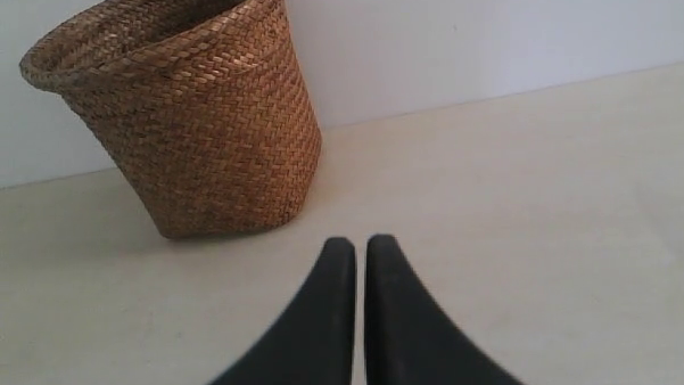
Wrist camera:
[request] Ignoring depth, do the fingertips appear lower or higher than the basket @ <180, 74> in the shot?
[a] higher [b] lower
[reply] b
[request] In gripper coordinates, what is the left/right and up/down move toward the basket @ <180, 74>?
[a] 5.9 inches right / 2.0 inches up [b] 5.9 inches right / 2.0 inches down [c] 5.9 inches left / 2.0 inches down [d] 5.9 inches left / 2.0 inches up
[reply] c
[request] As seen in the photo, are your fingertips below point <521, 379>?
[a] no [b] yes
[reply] a
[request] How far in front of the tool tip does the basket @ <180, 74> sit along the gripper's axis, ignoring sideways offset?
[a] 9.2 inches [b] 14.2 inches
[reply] b
